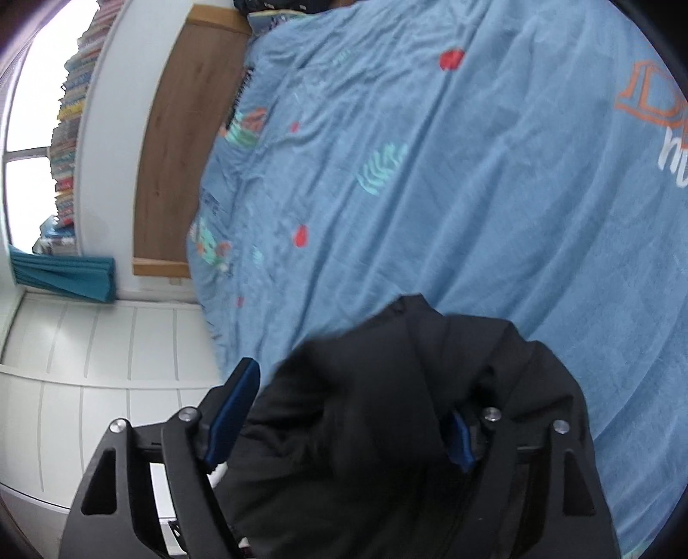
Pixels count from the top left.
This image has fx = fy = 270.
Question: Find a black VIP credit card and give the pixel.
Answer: black VIP credit card not visible

